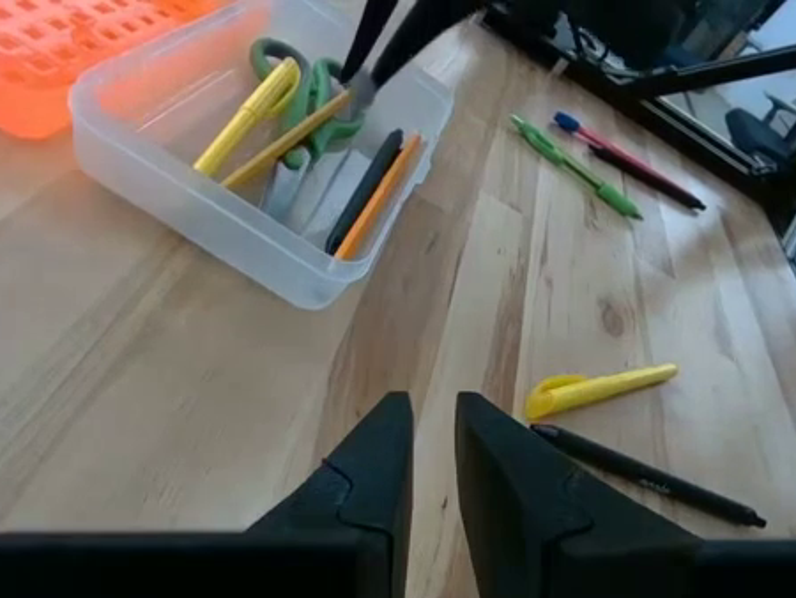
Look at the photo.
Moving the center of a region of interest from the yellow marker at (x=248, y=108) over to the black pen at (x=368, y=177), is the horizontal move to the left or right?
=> right
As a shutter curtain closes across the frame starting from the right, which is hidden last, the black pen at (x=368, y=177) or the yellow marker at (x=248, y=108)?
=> the yellow marker
